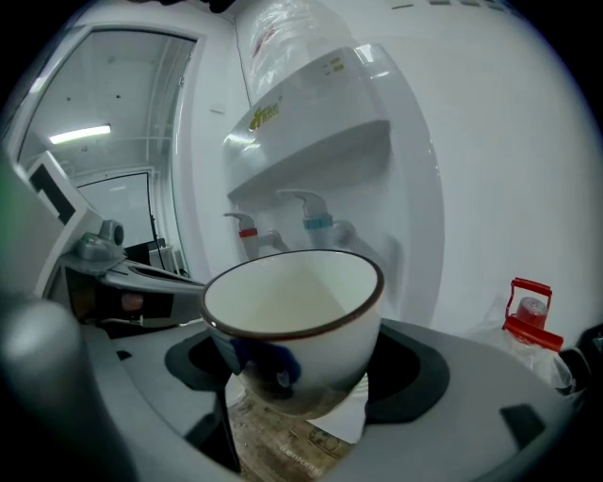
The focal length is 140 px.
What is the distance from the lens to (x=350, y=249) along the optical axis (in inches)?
5.81

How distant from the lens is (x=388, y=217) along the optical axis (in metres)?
0.112

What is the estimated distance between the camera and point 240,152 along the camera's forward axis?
7.19 inches

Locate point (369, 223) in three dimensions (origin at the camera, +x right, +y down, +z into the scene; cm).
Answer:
(6.5, -1.9, 12.6)

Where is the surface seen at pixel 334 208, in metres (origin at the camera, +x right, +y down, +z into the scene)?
(0.035, -0.038, 0.147)

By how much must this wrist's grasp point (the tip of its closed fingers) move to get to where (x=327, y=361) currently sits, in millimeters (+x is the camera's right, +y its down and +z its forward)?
(21, 9, -45)

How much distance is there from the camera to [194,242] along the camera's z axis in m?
0.592

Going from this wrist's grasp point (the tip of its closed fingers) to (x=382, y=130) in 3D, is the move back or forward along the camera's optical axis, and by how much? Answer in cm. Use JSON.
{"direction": "back", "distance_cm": 2.5}

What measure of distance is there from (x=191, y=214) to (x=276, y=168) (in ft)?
2.126

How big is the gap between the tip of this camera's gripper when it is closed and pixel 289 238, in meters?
0.114

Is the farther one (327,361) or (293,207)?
(293,207)

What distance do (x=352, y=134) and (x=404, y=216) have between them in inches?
3.09

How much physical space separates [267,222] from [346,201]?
13.1 cm

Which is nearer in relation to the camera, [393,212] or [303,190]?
[393,212]

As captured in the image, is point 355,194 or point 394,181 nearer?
point 394,181

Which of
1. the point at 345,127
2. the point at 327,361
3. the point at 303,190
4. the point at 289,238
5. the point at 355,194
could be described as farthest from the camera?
the point at 289,238

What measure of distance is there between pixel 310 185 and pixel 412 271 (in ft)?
0.436

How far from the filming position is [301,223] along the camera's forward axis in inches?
7.18

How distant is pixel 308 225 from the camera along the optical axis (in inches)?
4.52

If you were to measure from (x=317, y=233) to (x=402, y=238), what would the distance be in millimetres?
74

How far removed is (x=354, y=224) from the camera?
137 mm

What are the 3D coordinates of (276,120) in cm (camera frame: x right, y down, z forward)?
(-2.8, -13.9, 12.9)

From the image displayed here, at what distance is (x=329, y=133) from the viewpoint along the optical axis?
10.2cm

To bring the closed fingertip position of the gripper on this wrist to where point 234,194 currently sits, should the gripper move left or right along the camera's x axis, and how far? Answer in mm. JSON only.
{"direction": "left", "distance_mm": 111}

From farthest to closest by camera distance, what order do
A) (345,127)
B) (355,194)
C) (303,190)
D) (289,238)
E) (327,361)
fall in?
1. (289,238)
2. (303,190)
3. (355,194)
4. (345,127)
5. (327,361)

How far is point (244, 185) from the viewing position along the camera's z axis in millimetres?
205
